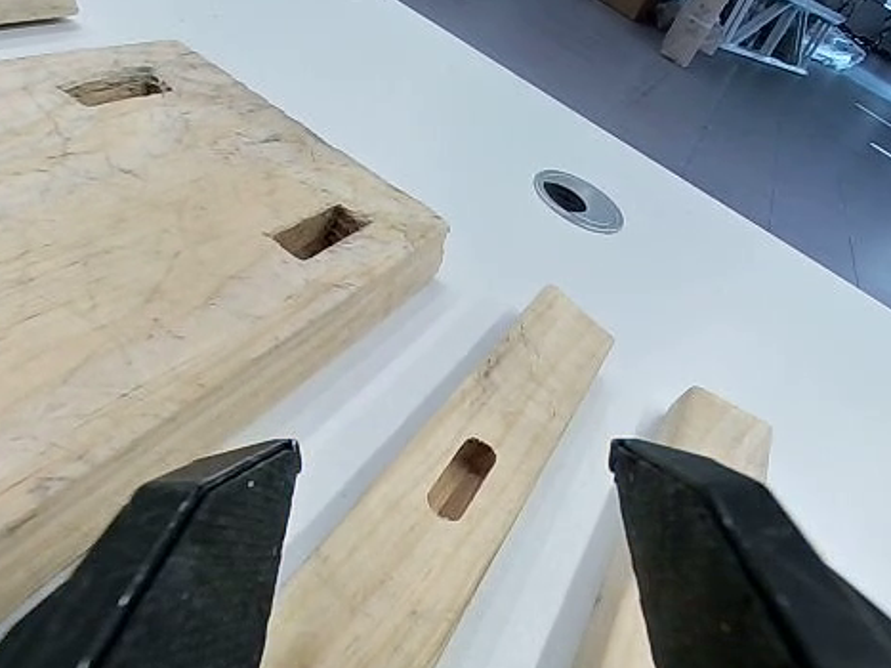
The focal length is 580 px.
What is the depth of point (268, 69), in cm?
30.0
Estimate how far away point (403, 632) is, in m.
0.119
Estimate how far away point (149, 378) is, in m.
0.129
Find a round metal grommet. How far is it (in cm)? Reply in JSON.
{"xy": [571, 195], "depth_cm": 33.5}
